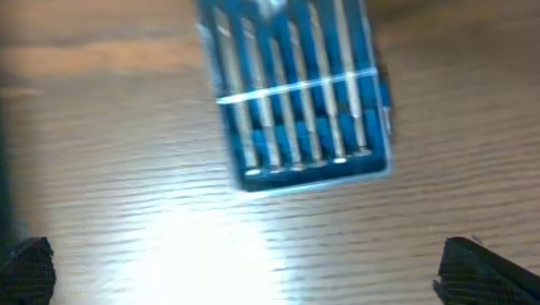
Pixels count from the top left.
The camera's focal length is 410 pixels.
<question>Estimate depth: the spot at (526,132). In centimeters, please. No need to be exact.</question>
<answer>19</answer>
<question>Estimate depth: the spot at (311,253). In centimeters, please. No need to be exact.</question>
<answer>21</answer>
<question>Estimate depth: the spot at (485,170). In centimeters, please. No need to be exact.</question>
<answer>19</answer>
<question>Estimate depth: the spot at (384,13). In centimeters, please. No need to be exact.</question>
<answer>18</answer>
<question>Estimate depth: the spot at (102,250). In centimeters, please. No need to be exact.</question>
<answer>21</answer>
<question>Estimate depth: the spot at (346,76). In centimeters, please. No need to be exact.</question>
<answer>18</answer>
